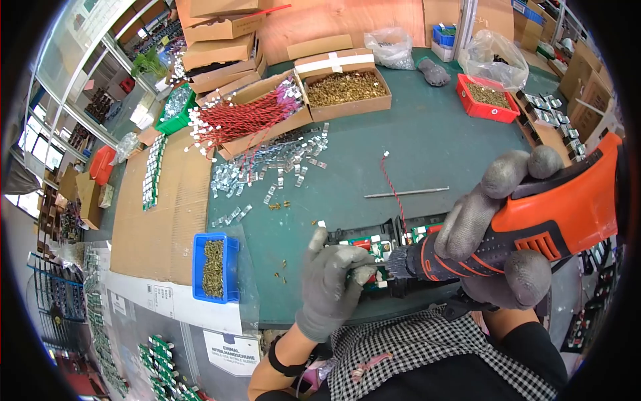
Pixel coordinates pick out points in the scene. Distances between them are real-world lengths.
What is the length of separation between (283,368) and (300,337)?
0.227ft

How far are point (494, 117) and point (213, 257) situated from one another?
823 millimetres

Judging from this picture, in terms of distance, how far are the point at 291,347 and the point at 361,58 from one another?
0.624 metres

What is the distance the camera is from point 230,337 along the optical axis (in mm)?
341

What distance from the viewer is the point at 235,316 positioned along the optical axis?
360mm

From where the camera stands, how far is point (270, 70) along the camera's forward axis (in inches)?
25.91

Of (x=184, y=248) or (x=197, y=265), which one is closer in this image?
(x=197, y=265)

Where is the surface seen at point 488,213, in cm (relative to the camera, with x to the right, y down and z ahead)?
(10.0, 1.2, 8.8)

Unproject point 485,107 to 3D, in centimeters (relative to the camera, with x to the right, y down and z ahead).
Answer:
(46.0, -23.3, 38.6)

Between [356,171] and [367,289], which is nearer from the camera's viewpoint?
[367,289]

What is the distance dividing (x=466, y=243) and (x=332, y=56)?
515mm

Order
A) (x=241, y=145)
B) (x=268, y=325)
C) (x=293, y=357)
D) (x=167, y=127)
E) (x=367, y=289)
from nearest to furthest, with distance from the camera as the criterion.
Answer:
(x=293, y=357)
(x=367, y=289)
(x=268, y=325)
(x=241, y=145)
(x=167, y=127)

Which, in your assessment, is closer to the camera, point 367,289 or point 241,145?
point 367,289

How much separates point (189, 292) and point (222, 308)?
114 mm

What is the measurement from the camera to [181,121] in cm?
58.2

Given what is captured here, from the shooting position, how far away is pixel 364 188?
414mm

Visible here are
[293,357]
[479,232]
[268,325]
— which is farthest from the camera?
[268,325]

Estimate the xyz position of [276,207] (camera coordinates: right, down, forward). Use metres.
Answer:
(-0.089, 0.032, 0.438)

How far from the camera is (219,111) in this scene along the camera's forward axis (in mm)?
420

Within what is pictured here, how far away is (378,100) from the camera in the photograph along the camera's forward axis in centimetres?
45.3

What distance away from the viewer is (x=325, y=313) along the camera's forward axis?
8.33 inches

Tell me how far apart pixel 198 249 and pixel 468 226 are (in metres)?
0.475

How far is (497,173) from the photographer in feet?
0.226
